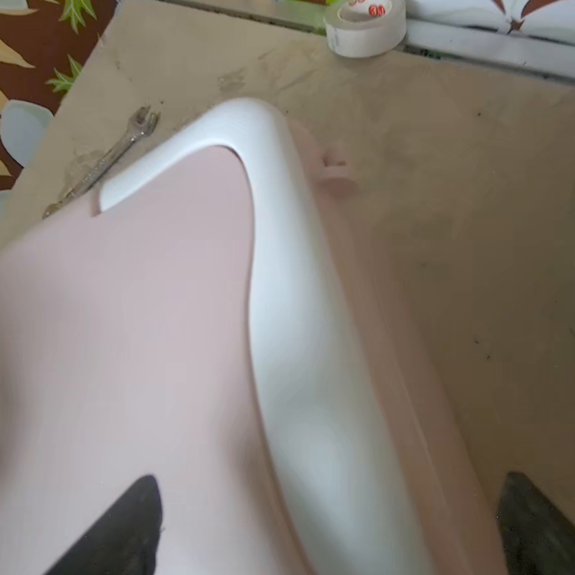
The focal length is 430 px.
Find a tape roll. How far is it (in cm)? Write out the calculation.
Position in the image: (365, 20)
Opposite edges: (325, 25), (405, 22)
Apparent size = √((405 − 325)² + (25 − 22)²) = 80 px
True size ≈ 6.2 cm
Distance = focal length × true size / apparent size = 430 × 6.2 / 80 = 33.3 cm
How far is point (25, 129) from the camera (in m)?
0.527
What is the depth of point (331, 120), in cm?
33.2
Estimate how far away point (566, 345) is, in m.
0.229
